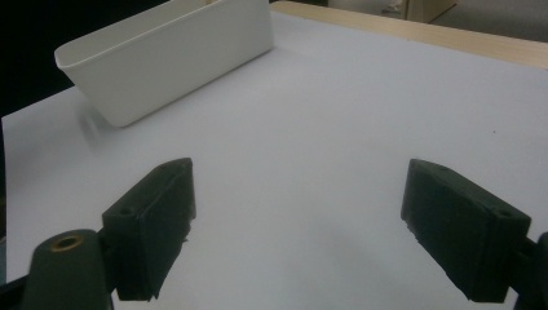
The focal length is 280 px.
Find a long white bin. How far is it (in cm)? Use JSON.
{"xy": [168, 58], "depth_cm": 34.7}
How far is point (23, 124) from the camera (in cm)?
42.3
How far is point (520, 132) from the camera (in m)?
0.233
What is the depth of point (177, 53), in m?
0.350
